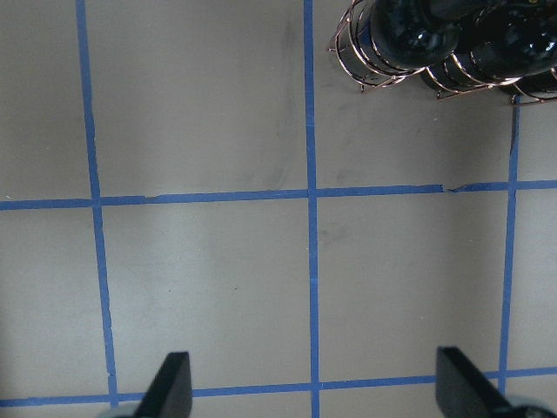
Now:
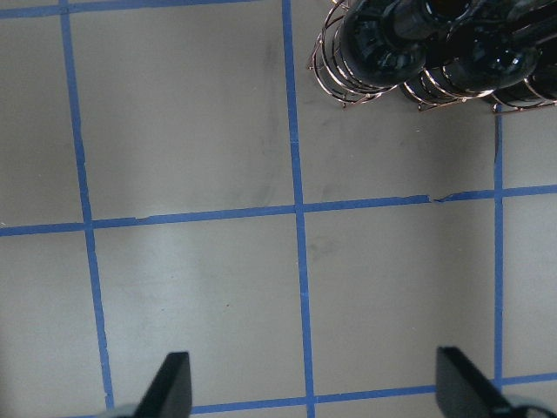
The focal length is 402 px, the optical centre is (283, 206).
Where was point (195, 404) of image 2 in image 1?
[198, 387]
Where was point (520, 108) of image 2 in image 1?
[540, 99]
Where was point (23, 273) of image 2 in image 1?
[27, 249]
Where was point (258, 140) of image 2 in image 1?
[273, 122]
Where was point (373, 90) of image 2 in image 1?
[399, 72]
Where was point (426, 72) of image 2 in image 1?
[454, 57]
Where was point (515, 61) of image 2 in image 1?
[549, 47]
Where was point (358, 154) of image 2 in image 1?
[374, 140]
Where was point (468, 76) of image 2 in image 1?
[498, 61]
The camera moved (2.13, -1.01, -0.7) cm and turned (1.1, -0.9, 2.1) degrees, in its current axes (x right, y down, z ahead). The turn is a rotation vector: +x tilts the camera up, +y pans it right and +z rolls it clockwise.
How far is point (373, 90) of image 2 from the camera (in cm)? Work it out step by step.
Same point in image 1: (399, 72)
Lens distortion: small
Corrected for the turn = (399, 72) rotated by (-1.1, 0.9, -2.1) degrees = (400, 76)
Parallax in x = 400 - 373 = 27 px
Pixels from centre = 400 - 283 = 117 px
Depth = (focal length * move right - pixels from centre * move ahead) / parallax = (402 * 2.13 - 117 * (-0.7)) / 27 = (856.26 - (-81.9)) / 27 = 938.16 / 27 = 34.7 cm
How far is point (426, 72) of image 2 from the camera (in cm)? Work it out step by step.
Same point in image 1: (454, 57)
Lens distortion: small
Corrected for the turn = (454, 57) rotated by (-1.1, 0.9, -2.1) degrees = (455, 58)
Parallax in x = 455 - 426 = 29 px
Pixels from centre = 455 - 283 = 172 px
Depth = (focal length * move right - pixels from centre * move ahead) / parallax = (402 * 2.13 - 172 * (-0.7)) / 29 = (856.26 - (-120.4)) / 29 = 976.66 / 29 = 33.7 cm
